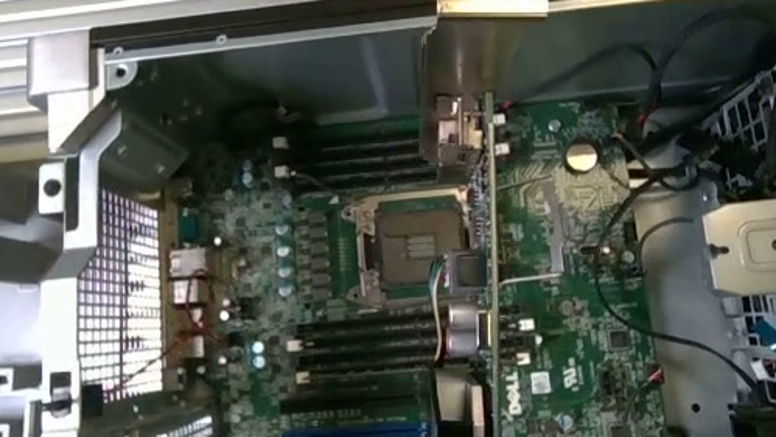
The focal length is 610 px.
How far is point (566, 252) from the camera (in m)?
0.403
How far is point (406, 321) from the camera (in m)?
0.403
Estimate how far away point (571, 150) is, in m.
0.413
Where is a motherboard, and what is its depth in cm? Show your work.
Pixel: (328, 263)
Opposite edges: (203, 349), (645, 313)
Apparent size = sqrt((645 - 203)^2 + (349 - 313)^2) = 443 px
Real size ≈ 29.2 cm
Distance from the camera = focal length * real size / apparent size = 610 * 29.2 / 443 = 40.2 cm
